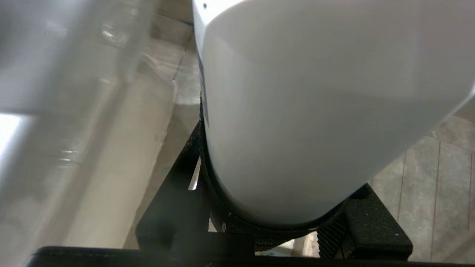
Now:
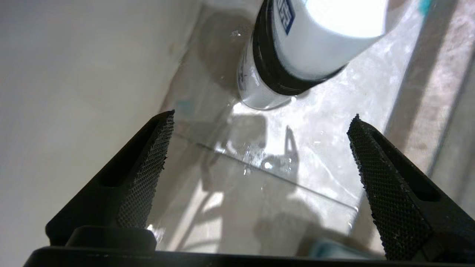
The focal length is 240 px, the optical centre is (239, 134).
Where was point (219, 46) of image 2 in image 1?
[187, 129]
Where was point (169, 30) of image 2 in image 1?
[154, 125]
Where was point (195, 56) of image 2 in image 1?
[172, 138]
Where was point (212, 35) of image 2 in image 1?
[182, 122]
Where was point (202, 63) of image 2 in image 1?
[177, 141]
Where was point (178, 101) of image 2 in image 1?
[163, 169]
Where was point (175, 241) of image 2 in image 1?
out of view
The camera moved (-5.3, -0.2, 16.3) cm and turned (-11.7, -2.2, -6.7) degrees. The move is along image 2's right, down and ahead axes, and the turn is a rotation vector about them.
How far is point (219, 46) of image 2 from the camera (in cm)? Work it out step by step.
In image 1: (187, 129)
Lens distortion: small
With the camera's turn undone = (187, 129) rotated by (11.7, 2.2, 6.7) degrees = (199, 74)
Parallax in y = 74 − 46 = 28 px
Pixels from centre = 74 − 134 = -60 px
Depth = (focal length × move down − pixels from centre × move ahead) ÷ parallax = (240 × (-0.2) − (-60) × 16.3) ÷ 28 = (-48 − (-978)) ÷ 28 = 930 ÷ 28 = 33.2 cm
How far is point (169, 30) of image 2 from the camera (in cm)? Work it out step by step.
In image 1: (154, 125)
Lens distortion: small
With the camera's turn undone = (154, 125) rotated by (11.7, 2.2, 6.7) degrees = (166, 66)
Parallax in y = 66 − 30 = 36 px
Pixels from centre = 66 − 134 = -68 px
Depth = (focal length × move down − pixels from centre × move ahead) ÷ parallax = (240 × (-0.2) − (-68) × 16.3) ÷ 36 = (-48 − (-1108.4)) ÷ 36 = 1060.4 ÷ 36 = 29.5 cm
